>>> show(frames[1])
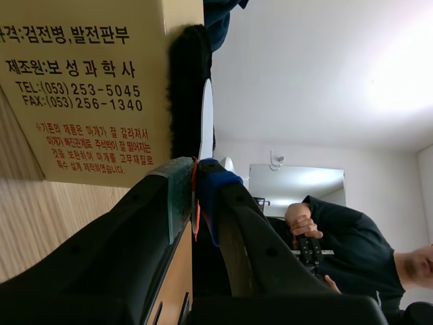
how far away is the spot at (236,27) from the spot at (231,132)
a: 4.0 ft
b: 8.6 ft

a

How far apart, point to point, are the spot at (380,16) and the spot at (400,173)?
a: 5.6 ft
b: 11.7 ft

a

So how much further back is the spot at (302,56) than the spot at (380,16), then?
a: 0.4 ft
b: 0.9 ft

b

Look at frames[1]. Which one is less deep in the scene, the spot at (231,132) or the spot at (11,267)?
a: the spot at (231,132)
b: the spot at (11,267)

b

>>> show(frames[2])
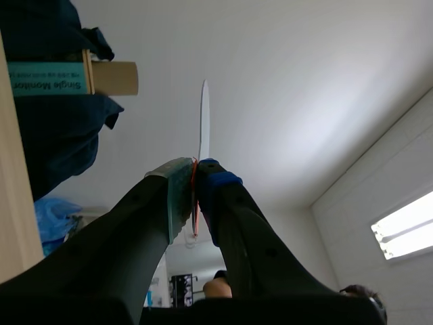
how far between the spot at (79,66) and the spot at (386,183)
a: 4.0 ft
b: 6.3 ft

b

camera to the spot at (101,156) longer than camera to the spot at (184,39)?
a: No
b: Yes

b

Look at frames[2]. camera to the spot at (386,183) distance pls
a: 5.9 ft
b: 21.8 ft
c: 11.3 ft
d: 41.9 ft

a

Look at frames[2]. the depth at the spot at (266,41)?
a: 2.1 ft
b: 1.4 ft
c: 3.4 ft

c

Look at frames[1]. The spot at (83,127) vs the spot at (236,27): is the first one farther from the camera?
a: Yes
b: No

b

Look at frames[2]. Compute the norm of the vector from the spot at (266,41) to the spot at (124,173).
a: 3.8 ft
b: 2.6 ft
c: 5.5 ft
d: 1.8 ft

a

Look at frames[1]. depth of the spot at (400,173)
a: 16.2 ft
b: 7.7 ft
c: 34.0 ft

b

